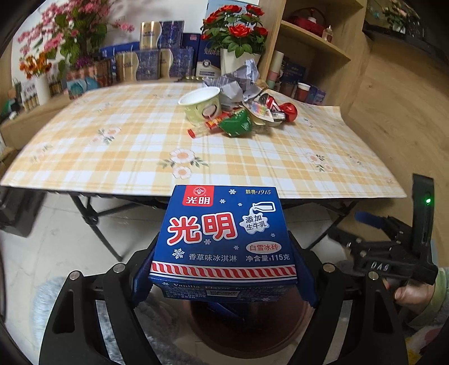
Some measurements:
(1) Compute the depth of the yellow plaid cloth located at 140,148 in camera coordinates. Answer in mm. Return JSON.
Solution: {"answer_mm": 260}
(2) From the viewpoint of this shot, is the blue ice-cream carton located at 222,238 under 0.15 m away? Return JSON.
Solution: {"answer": true}
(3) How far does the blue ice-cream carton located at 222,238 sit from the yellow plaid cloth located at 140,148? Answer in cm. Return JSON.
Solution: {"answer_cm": 22.9}
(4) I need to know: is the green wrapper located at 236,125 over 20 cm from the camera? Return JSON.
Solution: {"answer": true}
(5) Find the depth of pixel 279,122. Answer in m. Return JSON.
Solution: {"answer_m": 0.390}
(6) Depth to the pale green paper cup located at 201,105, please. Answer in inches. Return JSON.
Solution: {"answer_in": 11.4}
